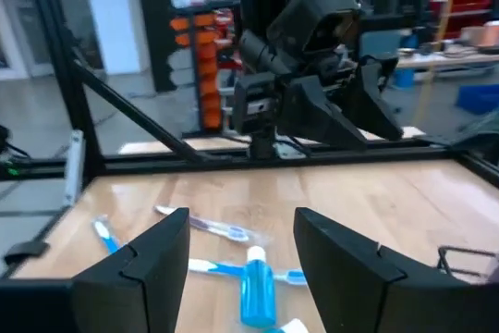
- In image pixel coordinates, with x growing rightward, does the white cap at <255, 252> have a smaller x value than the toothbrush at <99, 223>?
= no
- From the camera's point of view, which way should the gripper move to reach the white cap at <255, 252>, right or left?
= right
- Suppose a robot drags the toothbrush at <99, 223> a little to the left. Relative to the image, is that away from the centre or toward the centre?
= away from the centre
